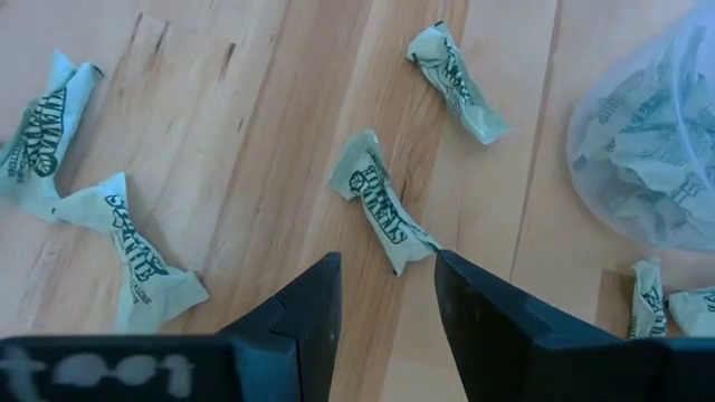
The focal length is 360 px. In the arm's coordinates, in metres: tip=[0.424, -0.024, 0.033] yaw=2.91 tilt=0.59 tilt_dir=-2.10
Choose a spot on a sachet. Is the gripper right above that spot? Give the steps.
Sachet: at (380, 201)
Spot straight below the gripper: (369, 272)
Offset right in the image: about 0.002 m
Offset up in the image: about 0.026 m
Image right, in the arm's axes = (cos(yaw), sin(yaw)) = (cos(2.91), sin(2.91)) = (-0.973, 0.230)
Image up, in the arm's axes = (-sin(yaw), cos(yaw)) = (-0.230, -0.973)
Move = offset right * image right + offset up * image up = 0.002 * (-0.973, 0.230) + 0.026 * (-0.230, -0.973) = (-0.008, -0.025) m
New position = tip + move = (0.424, -0.024) + (-0.008, -0.025) = (0.416, -0.049) m
Distance to move = sqrt((-0.008)^2 + (-0.025)^2) = 0.026 m
Lined up (within 0.02 m)? 0.026 >= 0.02, so no
